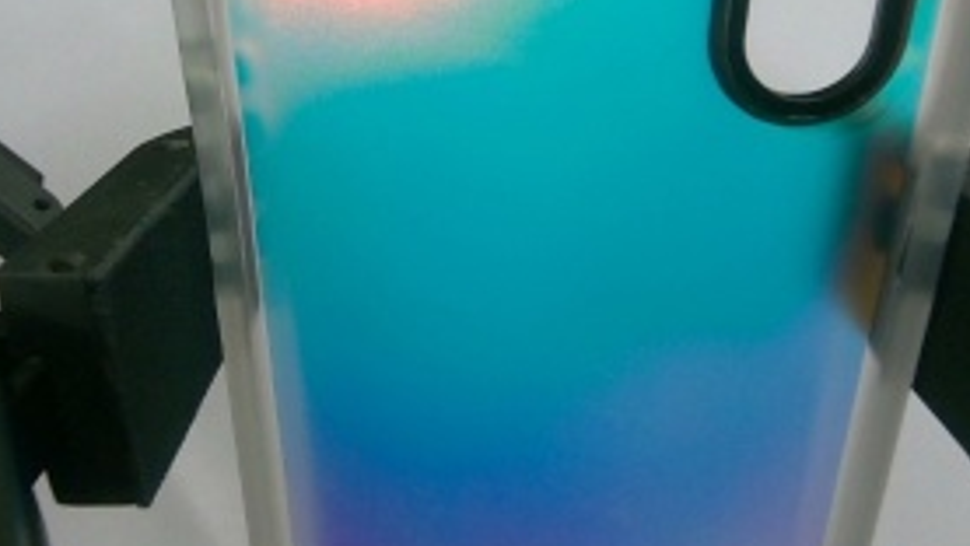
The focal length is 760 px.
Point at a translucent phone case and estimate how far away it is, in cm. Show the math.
Pixel: (569, 218)
Endpoints: (201, 178), (961, 178)
Span in the image = 961 - 201 = 760 px
Physical span ~ 7.5 cm
Depth = focal length * physical span / span in the image = 760 * 7.5 / 760 = 7.5 cm
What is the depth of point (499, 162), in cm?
7.1
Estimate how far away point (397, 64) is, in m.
0.068
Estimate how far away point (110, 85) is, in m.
0.328
